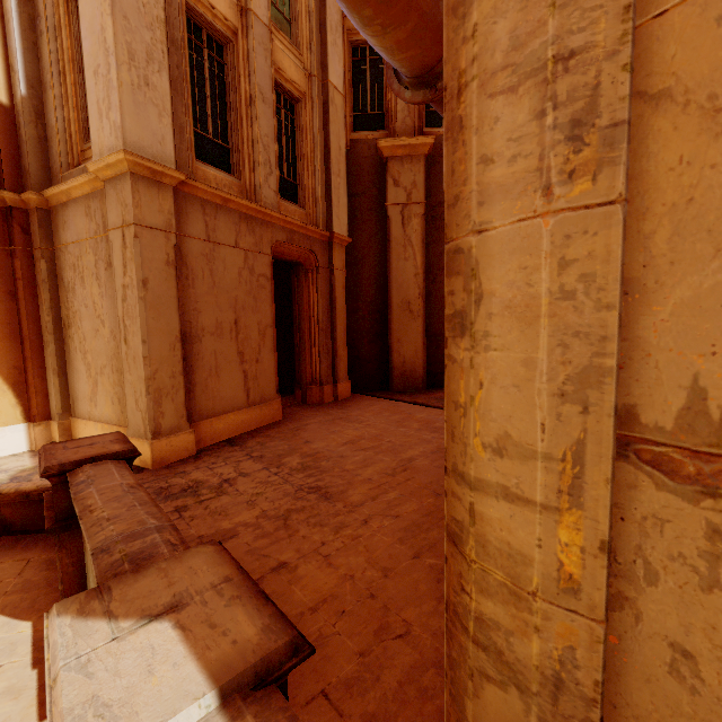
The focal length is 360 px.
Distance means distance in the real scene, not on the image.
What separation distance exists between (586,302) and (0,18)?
34.1 feet

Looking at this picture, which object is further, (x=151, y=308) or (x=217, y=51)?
(x=217, y=51)

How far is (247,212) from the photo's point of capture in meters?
7.31

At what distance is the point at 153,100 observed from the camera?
5.38 metres

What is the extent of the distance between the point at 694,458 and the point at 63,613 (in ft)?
5.79

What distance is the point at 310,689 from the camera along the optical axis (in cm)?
212

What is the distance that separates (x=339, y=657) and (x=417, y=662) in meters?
0.50

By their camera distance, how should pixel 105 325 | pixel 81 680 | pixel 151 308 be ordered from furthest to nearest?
pixel 105 325, pixel 151 308, pixel 81 680

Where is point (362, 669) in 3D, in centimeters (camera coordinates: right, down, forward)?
(1, 191, 224)

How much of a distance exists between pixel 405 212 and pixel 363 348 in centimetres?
436

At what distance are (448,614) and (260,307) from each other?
293 inches

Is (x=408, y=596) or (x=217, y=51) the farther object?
(x=217, y=51)

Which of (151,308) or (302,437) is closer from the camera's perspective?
(151,308)

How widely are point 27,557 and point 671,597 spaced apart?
6701 mm

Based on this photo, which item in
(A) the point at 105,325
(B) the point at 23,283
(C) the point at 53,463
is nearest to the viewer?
(C) the point at 53,463

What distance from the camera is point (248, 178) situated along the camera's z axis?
7.53 meters

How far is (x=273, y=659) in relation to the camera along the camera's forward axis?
102cm

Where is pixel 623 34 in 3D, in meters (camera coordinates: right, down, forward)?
(0.39, -0.49, 0.54)

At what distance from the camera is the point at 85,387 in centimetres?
673

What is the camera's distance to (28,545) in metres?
4.89

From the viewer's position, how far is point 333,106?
964 cm

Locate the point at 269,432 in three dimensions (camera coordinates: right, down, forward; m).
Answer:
(-1.86, 1.45, 7.32)

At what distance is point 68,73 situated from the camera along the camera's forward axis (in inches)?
249
